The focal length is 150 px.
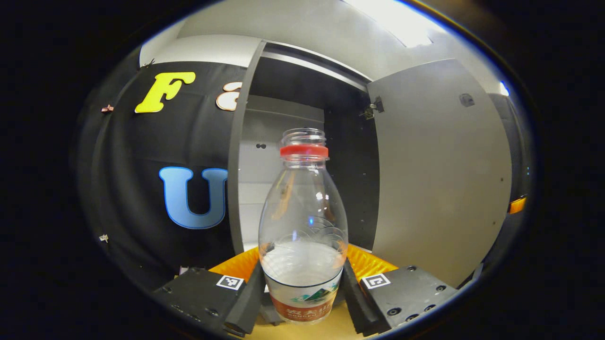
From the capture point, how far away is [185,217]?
0.480 metres

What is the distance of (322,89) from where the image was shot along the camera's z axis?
42.7 centimetres

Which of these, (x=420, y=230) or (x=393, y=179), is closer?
(x=420, y=230)

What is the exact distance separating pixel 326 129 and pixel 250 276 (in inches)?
25.22

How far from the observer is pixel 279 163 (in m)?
0.537

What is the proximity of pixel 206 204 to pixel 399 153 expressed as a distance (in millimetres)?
718

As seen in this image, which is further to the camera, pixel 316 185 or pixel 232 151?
pixel 232 151

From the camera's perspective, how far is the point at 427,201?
0.242 meters

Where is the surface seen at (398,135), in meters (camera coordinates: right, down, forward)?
(0.250, -0.107, 0.316)

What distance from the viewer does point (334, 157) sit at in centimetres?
57.5

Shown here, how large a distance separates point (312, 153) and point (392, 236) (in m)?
0.387

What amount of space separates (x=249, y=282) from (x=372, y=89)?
548mm

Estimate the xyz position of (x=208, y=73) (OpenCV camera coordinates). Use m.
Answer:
(-0.532, -0.648, 0.567)

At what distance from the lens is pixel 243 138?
0.483 metres

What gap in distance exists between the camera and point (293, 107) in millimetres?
579

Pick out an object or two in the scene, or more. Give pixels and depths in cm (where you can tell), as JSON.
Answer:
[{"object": "clear plastic bottle", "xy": [302, 226]}, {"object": "grey cabinet", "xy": [257, 170], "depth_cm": 50.0}]

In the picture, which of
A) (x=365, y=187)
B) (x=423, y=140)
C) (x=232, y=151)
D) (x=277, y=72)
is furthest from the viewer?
(x=365, y=187)

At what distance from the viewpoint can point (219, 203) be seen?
573 mm
